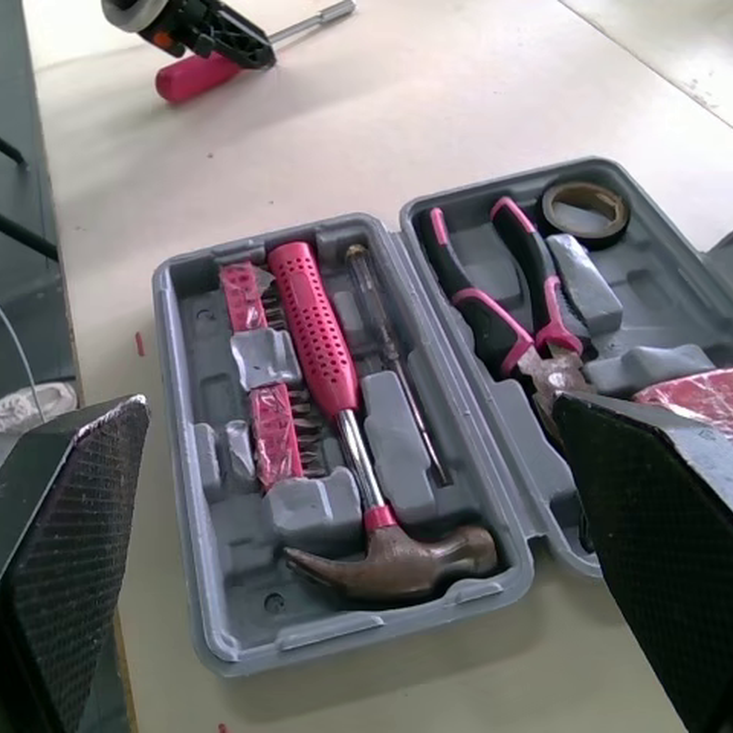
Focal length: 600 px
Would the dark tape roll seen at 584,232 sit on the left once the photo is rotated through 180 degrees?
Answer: yes
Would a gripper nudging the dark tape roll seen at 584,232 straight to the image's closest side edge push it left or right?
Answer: right
